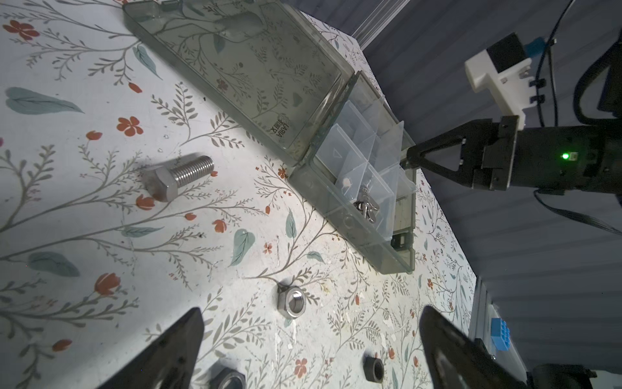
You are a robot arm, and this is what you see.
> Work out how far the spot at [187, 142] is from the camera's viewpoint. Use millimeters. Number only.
198
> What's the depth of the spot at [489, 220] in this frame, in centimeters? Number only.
56.7
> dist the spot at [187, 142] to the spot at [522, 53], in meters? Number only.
0.332
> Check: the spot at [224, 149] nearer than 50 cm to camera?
Yes
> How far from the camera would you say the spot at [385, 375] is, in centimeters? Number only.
25.6
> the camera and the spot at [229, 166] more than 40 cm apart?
No
